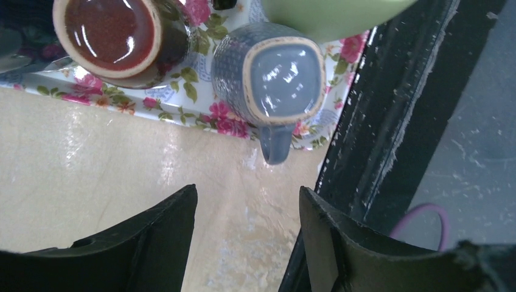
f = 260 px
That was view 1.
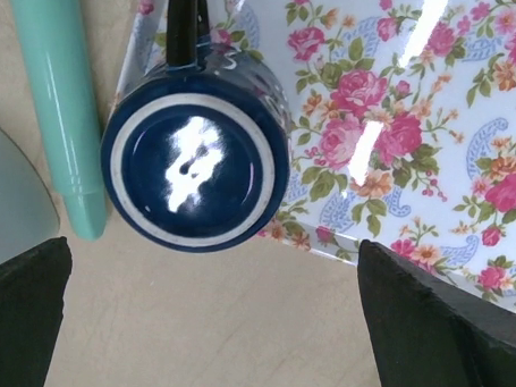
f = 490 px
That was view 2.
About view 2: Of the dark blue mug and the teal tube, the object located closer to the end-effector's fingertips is the dark blue mug.
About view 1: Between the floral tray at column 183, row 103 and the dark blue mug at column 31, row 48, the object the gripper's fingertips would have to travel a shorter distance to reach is the floral tray.
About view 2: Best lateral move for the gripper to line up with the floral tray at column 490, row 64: right.
